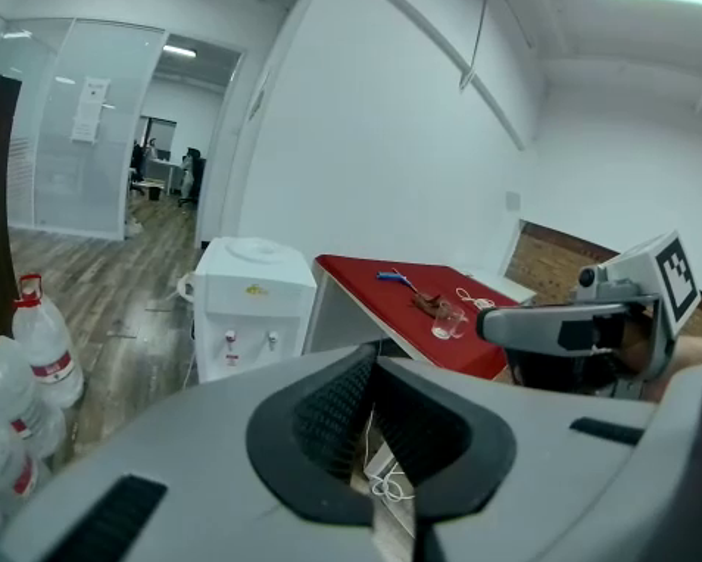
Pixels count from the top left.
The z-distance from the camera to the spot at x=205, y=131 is 326.6 cm.
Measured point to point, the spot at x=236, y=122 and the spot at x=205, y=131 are 218.8 cm apart.
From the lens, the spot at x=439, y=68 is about 89.9 cm away.
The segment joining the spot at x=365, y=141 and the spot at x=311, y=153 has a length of 28.6 cm.
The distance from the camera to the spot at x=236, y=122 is 200.1 cm.
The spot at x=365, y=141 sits 93.6 cm from the camera.
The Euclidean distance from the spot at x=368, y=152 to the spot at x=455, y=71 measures 90.7 cm.
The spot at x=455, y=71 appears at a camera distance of 95.4 cm.
